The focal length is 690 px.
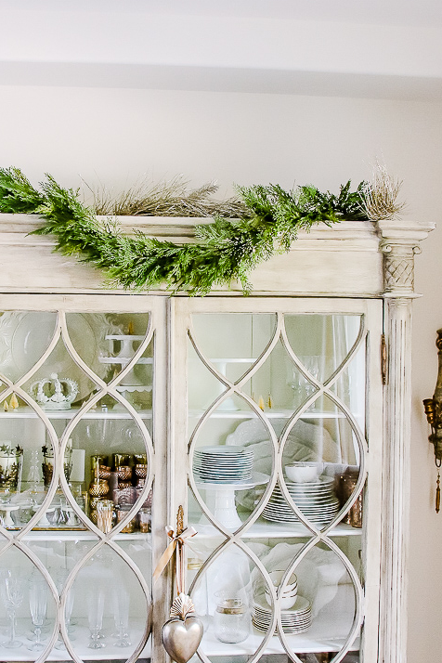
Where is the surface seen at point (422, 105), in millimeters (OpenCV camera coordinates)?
(715, -807, 2589)

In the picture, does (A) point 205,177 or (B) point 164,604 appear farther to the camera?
(A) point 205,177

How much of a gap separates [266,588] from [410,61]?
68.4 inches

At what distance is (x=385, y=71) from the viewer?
2.35 meters

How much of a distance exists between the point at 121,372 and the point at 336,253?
2.25ft

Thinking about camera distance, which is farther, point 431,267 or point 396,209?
point 431,267

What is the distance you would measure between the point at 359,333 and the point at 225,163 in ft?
2.79

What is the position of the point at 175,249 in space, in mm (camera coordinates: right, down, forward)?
(-120, -215, 1831)

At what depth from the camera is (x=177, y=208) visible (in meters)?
1.98

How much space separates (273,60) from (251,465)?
4.24ft

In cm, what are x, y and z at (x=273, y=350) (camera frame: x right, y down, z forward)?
(15, 6, 195)

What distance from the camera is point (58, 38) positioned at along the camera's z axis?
2187 millimetres

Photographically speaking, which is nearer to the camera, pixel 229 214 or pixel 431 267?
pixel 229 214

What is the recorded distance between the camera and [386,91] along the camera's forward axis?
8.19 ft

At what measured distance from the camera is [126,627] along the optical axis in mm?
1897

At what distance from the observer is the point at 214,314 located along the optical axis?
1933mm

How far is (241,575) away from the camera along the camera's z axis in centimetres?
195

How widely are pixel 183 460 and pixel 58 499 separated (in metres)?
0.36

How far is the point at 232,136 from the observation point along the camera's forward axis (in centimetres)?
248

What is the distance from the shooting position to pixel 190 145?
2451 millimetres

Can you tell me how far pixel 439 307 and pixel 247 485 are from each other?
41.8 inches
